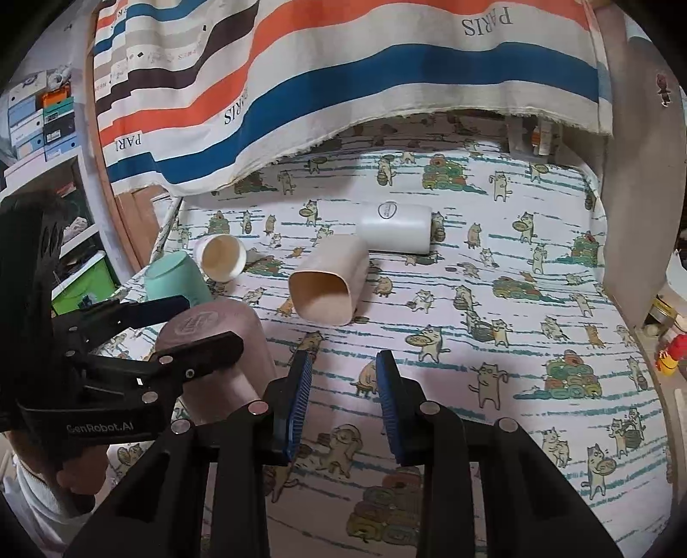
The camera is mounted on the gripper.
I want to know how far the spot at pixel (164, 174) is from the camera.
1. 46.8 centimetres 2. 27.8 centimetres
1.
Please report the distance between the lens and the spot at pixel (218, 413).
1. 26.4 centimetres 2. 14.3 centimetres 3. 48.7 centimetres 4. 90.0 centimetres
2.
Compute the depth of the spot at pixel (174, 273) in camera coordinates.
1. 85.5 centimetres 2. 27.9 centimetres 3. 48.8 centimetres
2.
